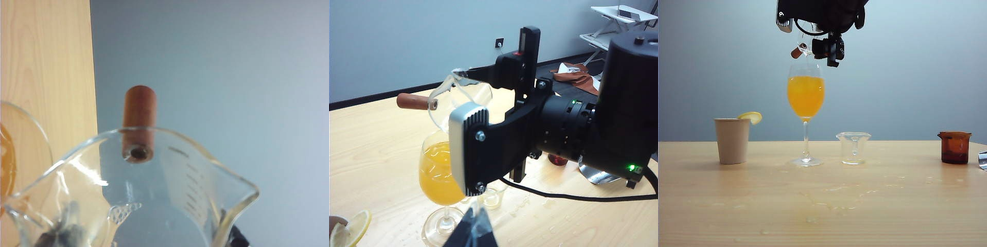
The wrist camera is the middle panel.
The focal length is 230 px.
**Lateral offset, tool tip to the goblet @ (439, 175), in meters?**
Maybe 0.063 m to the left.

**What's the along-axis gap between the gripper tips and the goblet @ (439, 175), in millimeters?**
154 mm from the fingertips.

